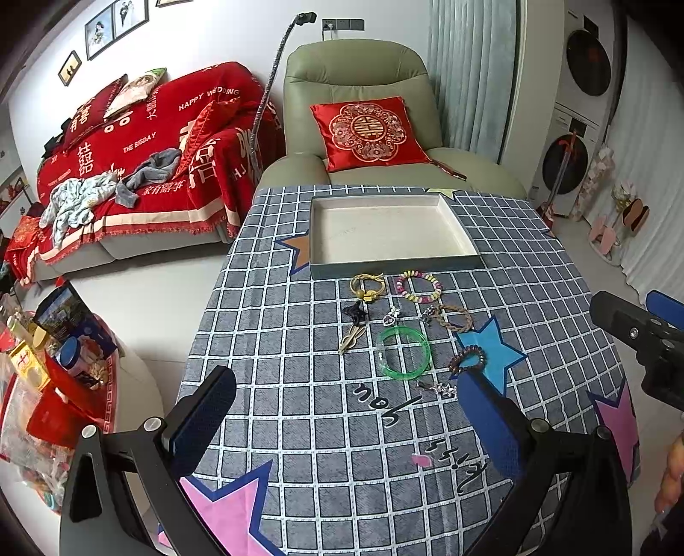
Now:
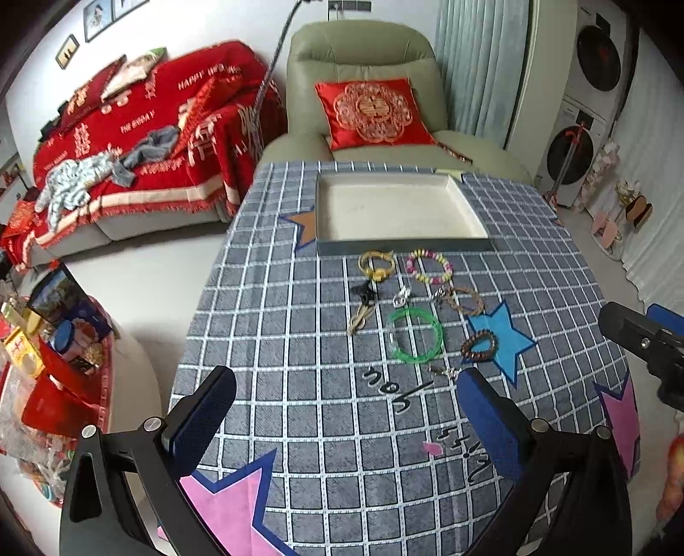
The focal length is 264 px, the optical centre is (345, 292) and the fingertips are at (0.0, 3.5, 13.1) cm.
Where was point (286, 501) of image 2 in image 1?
[281, 509]
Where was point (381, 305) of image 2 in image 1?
[372, 325]
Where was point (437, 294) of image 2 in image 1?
[426, 312]
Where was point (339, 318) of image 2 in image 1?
[331, 338]
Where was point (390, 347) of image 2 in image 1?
[380, 365]
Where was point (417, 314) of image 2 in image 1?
[407, 333]
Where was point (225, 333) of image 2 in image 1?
[225, 353]
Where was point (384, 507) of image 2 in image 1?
[374, 516]
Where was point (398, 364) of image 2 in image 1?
[387, 380]
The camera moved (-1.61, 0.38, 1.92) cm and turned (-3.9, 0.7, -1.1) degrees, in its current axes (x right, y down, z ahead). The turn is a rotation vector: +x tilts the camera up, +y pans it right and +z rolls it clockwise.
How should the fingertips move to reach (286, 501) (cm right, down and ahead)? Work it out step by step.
In image 1: (281, 509)
Lens distortion: too large to triangulate
Estimated depth ~ 20.8 cm
Right of the camera ~ -6.2 cm
Down from the camera ~ 22.1 cm
From the fingertips = (right, down, depth) - fingertips = (-6.2, 22.1, 20.8) - (0.0, 3.5, 13.1) = (-6.2, 18.6, 7.7) cm
Would closing now pinch that exact spot? no
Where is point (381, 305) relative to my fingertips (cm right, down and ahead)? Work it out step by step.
In image 1: (372, 325)
Lens distortion: small
Without the rotation = (372, 325) rotated by (3.9, -0.7, 1.1) degrees = (368, 307)
Shift in x = 368 - 381 = -13 px
Pixels from centre = 368 - 345 = 23 px
Depth = (focal length * move right - pixels from centre * move ahead) / shift = (264 * (-1.61) - 23 * 1.92) / (-13) = (-425.04 - 44.16) / (-13) = -469.2 / (-13) = 36.1 cm
Right of the camera ~ 5.1 cm
Down from the camera ~ 1.8 cm
From the fingertips = (right, down, depth) - fingertips = (5.1, 1.8, 36.1) - (0.0, 3.5, 13.1) = (5.1, -1.7, 23.0) cm
Would closing now pinch that exact spot? no
